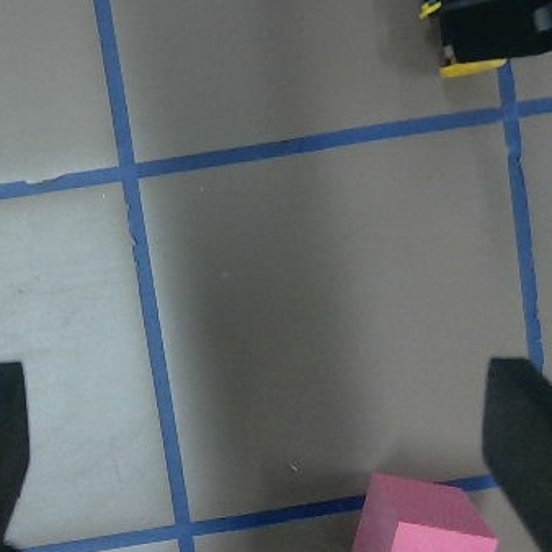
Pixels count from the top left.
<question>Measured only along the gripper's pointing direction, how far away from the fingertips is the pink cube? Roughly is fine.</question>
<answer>24 centimetres.</answer>
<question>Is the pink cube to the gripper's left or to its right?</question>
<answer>Right.</answer>
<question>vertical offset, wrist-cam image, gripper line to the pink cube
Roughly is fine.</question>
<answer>Down: 21 centimetres.</answer>
